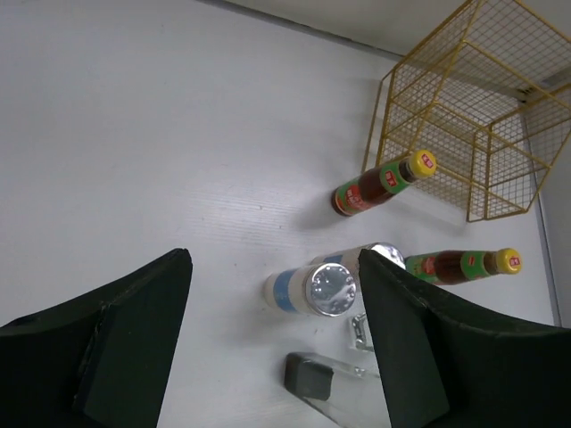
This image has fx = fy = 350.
Find out if pixel (355, 218) is farther than 100 cm from the camera
Reply YES or NO.

NO

Now determine: pixel (555, 253) or pixel (306, 263), which is farther from the camera?

pixel (555, 253)

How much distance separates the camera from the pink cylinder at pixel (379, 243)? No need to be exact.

I don't see the pink cylinder anywhere in the frame.

Tell me how far it is between the cylinder at pixel (312, 287) and pixel (201, 378). No need to be exact.

approx. 21 cm

